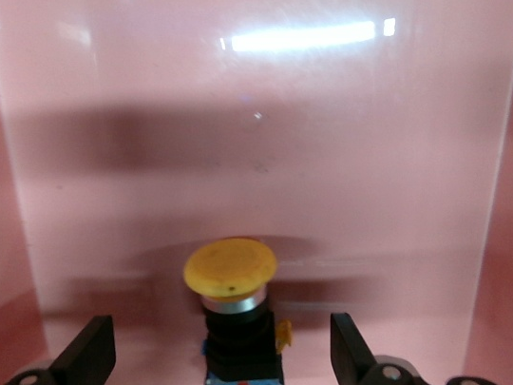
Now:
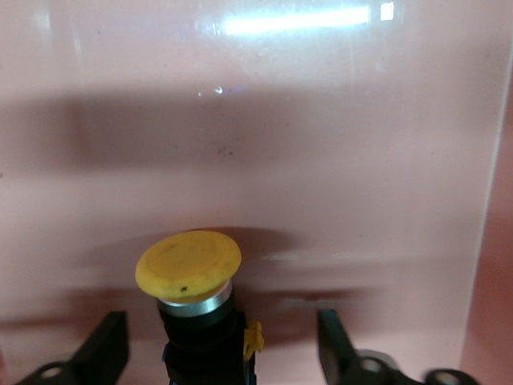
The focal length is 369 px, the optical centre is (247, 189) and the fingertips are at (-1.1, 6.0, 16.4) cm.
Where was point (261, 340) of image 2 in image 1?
[291, 336]
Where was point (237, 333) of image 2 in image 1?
[270, 330]
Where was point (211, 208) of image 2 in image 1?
[246, 219]
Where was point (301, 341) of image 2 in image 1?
[323, 339]
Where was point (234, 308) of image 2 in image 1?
[267, 308]
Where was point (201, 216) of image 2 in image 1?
[238, 226]
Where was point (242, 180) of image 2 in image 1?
[274, 193]
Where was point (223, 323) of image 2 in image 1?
[259, 320]
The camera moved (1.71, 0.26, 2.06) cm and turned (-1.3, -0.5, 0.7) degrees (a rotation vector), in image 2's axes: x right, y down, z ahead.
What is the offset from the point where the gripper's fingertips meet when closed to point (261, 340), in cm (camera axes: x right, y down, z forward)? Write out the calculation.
In image 1: (291, 336)
Lens distortion: small
Corrected for the turn = (291, 336) rotated by (1.3, 0.5, -0.7) degrees = (296, 326)
Shift in x = 296 - 261 = 35 px
Pixels from centre = 296 - 247 = 49 px
Depth = (focal length × move right - pixels from centre × move ahead) / shift = (369 × 1.71 - 49 × 2.06) / 35 = (630.99 - 100.94) / 35 = 530.05 / 35 = 15.1 cm
Right of the camera = (x - centre x) × depth / focal length = (261 - 247) × 15.1 / 369 = 0.6 cm
Down from the camera = (y - centre y) × depth / focal length = (340 - 189) × 15.1 / 369 = 6.2 cm
From the fingertips = (right, down, depth) - fingertips = (0.6, 6.2, 15.1) - (-1.1, 6.0, 16.4) = (1.7, 0.2, -1.3) cm
Would closing now pinch that exact spot? yes
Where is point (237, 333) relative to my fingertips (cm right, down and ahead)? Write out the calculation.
In image 1: (270, 330)
Lens distortion: small
Corrected for the turn = (270, 330) rotated by (1.3, 0.5, -0.7) degrees = (275, 320)
Shift in x = 275 - 237 = 38 px
Pixels from centre = 275 - 247 = 28 px
Depth = (focal length × move right - pixels from centre × move ahead) / shift = (369 × 1.71 - 28 × 2.06) / 38 = (630.99 - 57.68) / 38 = 573.31 / 38 = 15.1 cm
Right of the camera = (x - centre x) × depth / focal length = (237 - 247) × 15.1 / 369 = -0.4 cm
Down from the camera = (y - centre y) × depth / focal length = (333 - 189) × 15.1 / 369 = 5.9 cm
From the fingertips = (right, down, depth) - fingertips = (-0.4, 5.9, 15.1) - (-1.1, 6.0, 16.4) = (0.7, -0.1, -1.3) cm
Would closing now pinch that exact spot? yes
